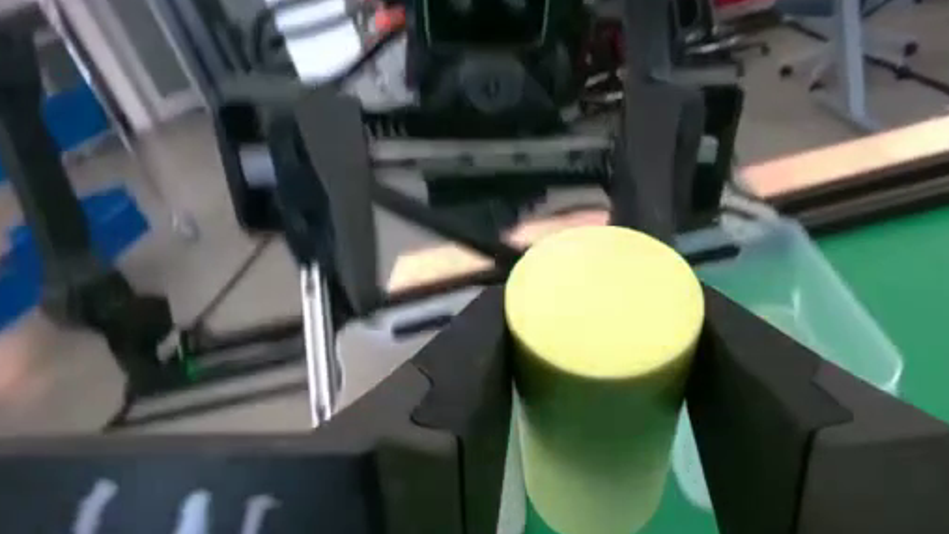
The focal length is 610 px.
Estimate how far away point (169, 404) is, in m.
0.610
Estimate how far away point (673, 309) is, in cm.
8.8
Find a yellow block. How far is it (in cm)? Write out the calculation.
Location: (602, 294)
Edge pixels: (516, 382), (684, 382)
Apparent size = 684 - 516 = 168 px
Real size ≈ 2.5 cm
Distance = focal length · real size / apparent size = 610 · 2.5 / 168 = 9.1 cm
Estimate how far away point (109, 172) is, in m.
3.561
